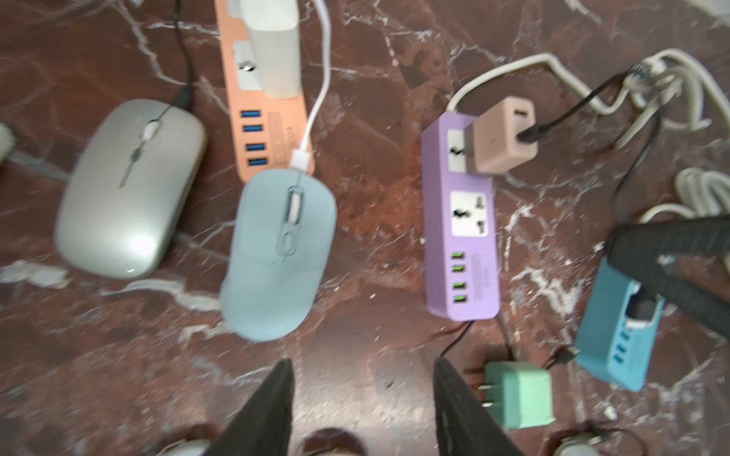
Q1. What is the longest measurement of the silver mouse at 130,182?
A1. 0.109 m

